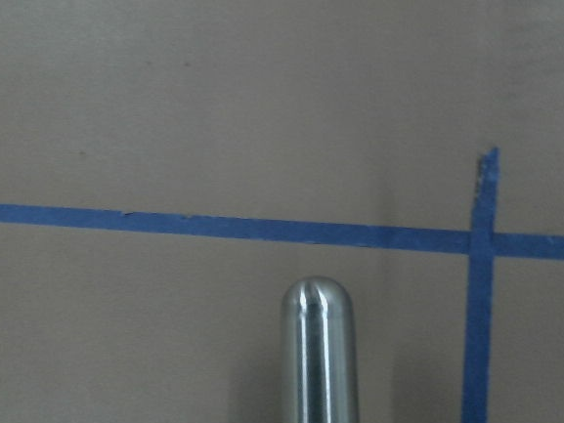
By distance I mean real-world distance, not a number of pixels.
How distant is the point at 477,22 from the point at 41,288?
0.803ft

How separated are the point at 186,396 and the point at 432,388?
0.109m

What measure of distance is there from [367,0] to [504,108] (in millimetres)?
81

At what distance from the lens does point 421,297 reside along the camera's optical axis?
0.191m

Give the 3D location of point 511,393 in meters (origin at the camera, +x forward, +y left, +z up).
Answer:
(0.178, -0.092, -0.073)

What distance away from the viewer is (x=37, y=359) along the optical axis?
0.747ft

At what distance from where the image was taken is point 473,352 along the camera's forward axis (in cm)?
18.3

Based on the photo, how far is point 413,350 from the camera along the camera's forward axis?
0.619 feet

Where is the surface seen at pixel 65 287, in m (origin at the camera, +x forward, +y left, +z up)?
(0.230, 0.109, -0.038)

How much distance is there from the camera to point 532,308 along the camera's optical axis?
0.593 feet

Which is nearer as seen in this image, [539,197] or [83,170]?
[539,197]

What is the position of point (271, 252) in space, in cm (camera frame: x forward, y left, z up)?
(20.9, 0.5, -1.9)

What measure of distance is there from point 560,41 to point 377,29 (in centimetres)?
7.8

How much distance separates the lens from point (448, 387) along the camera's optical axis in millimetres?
183

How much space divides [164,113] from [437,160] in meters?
0.134

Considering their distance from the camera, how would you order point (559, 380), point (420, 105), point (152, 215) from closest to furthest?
point (559, 380)
point (420, 105)
point (152, 215)

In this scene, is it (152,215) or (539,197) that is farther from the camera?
(152,215)

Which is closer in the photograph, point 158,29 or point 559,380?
point 559,380

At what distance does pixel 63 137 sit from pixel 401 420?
0.706ft

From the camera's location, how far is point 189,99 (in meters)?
0.229

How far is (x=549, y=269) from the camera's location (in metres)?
0.181

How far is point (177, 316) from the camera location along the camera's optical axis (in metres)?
0.214

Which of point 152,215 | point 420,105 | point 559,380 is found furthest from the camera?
point 152,215
